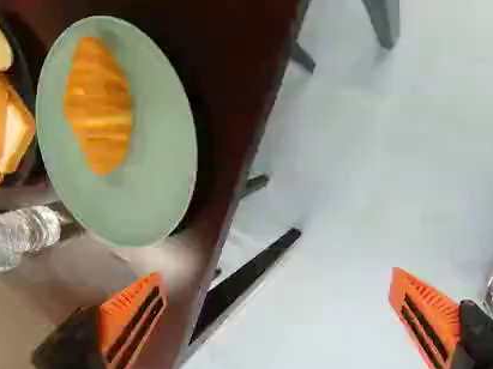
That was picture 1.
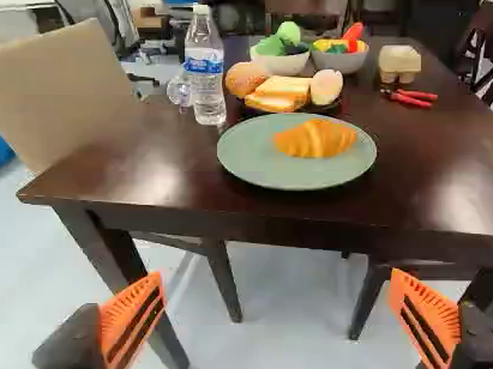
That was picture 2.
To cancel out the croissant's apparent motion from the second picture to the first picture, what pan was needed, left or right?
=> left
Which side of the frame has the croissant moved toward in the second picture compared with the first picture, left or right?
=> right
